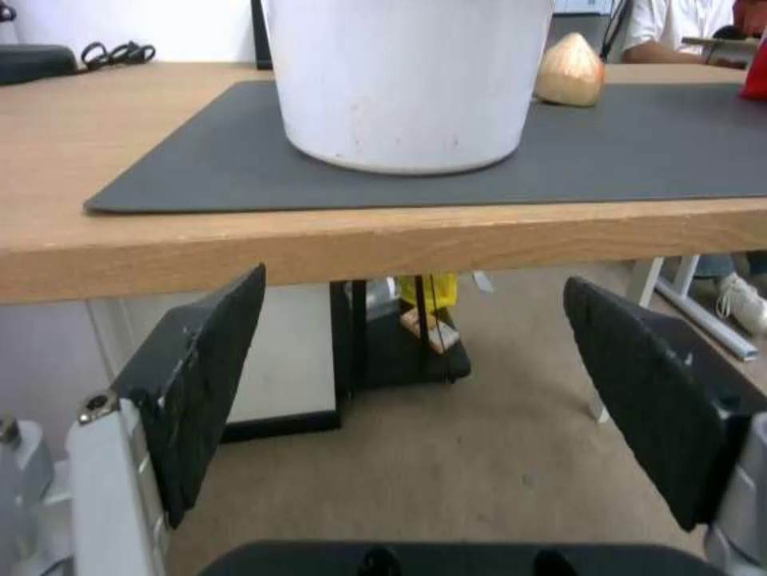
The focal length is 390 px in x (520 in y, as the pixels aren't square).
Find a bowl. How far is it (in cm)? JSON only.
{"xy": [407, 81], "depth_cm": 23.5}
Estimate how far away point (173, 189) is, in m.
0.251
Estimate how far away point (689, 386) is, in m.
0.080
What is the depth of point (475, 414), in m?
1.196
